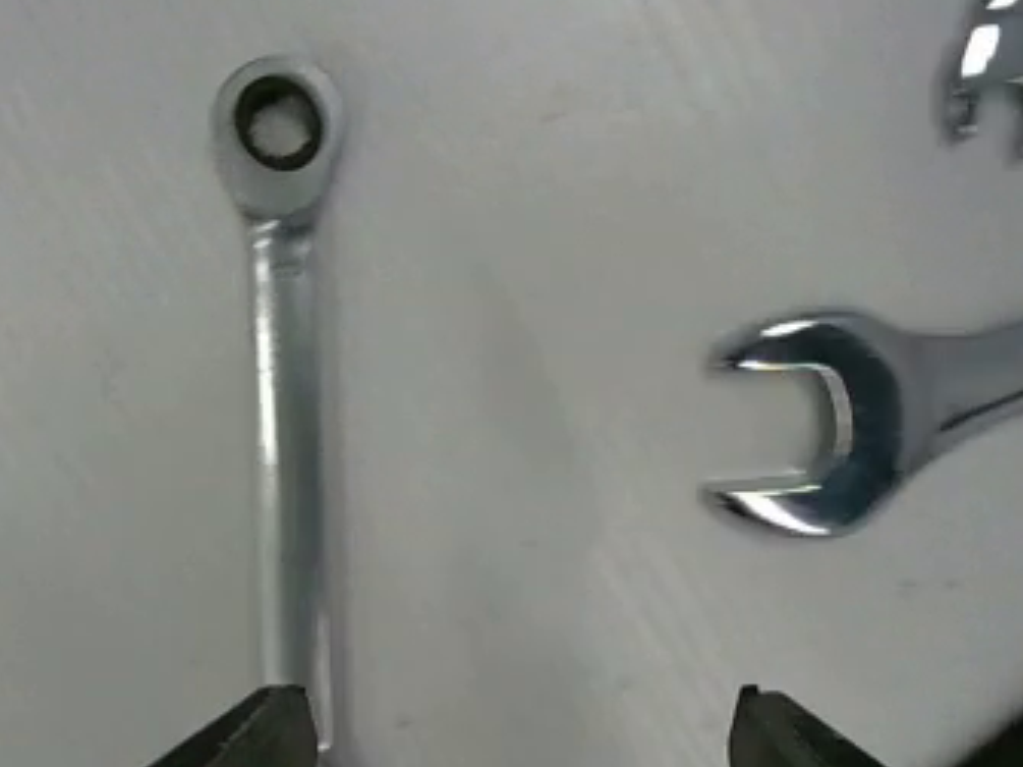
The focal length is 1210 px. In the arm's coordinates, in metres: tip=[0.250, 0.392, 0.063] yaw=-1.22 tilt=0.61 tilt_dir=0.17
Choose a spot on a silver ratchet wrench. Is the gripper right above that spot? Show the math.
Silver ratchet wrench: at (276, 108)
Where the gripper would land: (479, 588)
Error right in the picture ≈ -0.030 m
Error up in the picture ≈ 0.076 m
Picture right, in the arm's axes = (cos(yaw), sin(yaw)) = (cos(-1.22), sin(-1.22)) = (0.344, -0.939)
Picture up, in the arm's axes = (-sin(yaw), cos(yaw)) = (0.939, 0.344)
Move = error right × picture right + error up × picture up = -0.030 × (0.344, -0.939) + 0.076 × (0.939, 0.344) = (0.061, 0.054) m
Goal = tip + move = (0.250, 0.392) + (0.061, 0.054) = (0.311, 0.446) m
Length of the move = √(0.061² + 0.054²) = 0.081 m
Lined up (within 0.02 m)? 0.081 ≥ 0.02, so no
